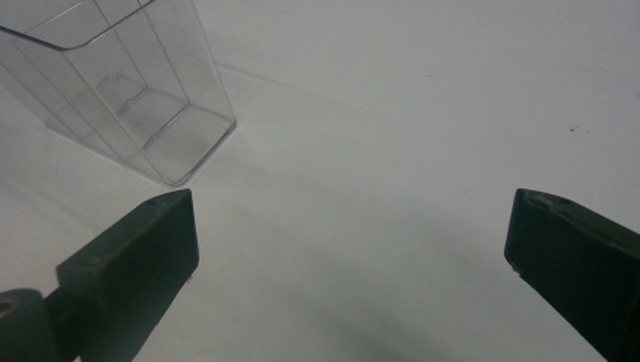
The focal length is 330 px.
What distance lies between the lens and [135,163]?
178 millimetres

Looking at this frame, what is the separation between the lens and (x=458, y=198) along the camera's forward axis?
0.16 m

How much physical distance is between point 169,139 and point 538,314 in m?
0.18

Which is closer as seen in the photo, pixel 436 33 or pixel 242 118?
pixel 242 118

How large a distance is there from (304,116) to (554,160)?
0.463 ft

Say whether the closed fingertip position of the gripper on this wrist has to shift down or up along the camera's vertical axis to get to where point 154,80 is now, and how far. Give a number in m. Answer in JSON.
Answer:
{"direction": "up", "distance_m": 0.050}

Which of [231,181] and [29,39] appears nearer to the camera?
[29,39]

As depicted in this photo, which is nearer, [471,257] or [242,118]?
[471,257]

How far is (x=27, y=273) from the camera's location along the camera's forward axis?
0.16m

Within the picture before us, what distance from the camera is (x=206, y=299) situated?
14.5 cm

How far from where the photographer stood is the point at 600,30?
0.755 ft

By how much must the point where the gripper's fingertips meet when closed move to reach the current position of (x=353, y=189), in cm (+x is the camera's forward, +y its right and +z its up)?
(6.0, 0.9, 0.2)

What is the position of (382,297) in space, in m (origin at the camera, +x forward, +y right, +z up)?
(0.139, 0.027, -0.050)

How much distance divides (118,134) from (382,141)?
135 millimetres

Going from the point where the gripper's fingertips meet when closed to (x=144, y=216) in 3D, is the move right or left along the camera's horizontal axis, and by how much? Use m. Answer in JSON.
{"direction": "left", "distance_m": 0.049}

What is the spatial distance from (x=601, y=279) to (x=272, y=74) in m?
0.21

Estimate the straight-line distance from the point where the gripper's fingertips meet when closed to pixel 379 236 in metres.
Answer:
0.05

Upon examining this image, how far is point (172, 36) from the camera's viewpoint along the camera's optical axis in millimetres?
142

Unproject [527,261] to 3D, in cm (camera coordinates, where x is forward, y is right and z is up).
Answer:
(8.2, 5.2, -2.0)

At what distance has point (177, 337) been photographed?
0.448 feet

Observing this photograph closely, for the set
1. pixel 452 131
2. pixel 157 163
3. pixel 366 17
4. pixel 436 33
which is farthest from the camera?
pixel 366 17

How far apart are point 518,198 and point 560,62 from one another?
189 millimetres

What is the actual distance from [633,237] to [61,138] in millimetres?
279

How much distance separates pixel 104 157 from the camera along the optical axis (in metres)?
0.20

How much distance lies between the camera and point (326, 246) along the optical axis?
6.09 inches

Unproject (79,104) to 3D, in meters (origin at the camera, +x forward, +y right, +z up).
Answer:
(0.144, -0.107, 0.034)

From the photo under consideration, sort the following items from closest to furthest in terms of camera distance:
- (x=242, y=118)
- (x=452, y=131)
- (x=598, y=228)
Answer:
1. (x=598, y=228)
2. (x=452, y=131)
3. (x=242, y=118)
